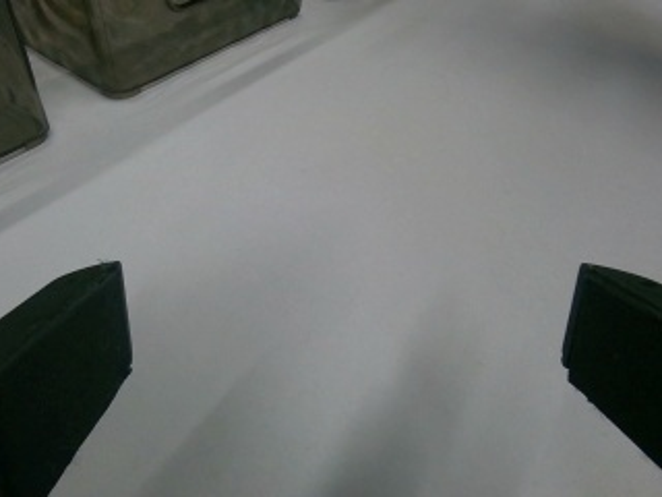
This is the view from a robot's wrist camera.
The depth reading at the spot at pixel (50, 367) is 0.06 meters.
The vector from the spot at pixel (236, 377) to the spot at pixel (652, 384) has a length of 0.10 meters.
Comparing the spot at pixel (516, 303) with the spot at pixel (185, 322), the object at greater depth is the spot at pixel (516, 303).
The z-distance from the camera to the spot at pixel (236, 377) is 0.13 meters.
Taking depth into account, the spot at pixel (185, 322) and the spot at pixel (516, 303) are 0.12 meters apart.
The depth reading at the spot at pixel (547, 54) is 0.31 meters.
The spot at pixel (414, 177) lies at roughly 0.20 meters from the camera.
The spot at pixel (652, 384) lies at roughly 0.07 meters from the camera.
